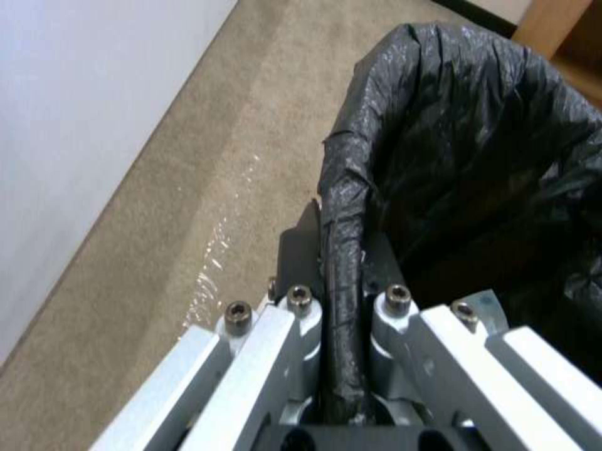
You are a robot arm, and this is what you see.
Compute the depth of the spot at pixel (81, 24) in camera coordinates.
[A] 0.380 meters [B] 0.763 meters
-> [A] 0.380 meters
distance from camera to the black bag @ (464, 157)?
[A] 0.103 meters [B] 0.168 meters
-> [B] 0.168 meters
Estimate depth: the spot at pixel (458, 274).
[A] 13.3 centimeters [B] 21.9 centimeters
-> [B] 21.9 centimeters
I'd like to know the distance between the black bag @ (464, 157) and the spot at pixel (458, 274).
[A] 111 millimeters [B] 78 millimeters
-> [B] 78 millimeters
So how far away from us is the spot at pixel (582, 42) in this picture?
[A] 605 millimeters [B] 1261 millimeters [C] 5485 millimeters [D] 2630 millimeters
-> [B] 1261 millimeters
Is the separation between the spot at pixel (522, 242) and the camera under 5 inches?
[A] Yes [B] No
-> [B] No
